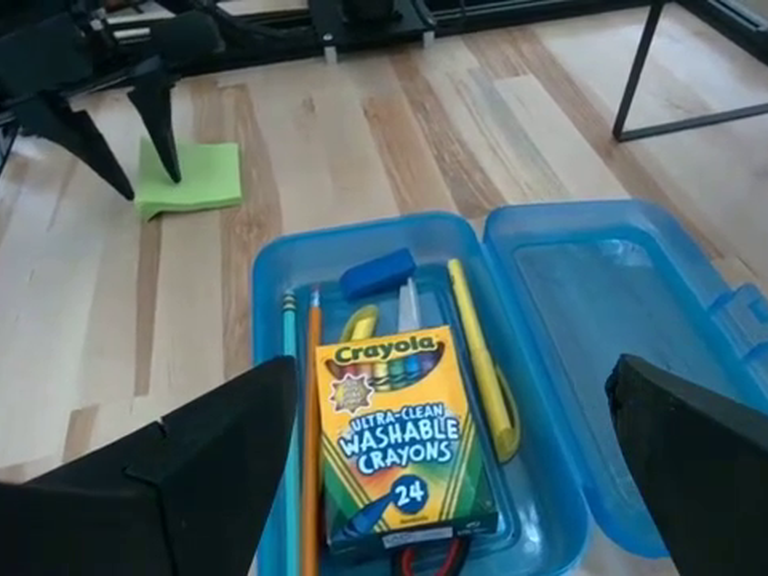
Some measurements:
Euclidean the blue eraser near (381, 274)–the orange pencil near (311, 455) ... 12.9cm
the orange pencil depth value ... 25.8cm
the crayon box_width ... 7.1cm
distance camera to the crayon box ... 22.4cm
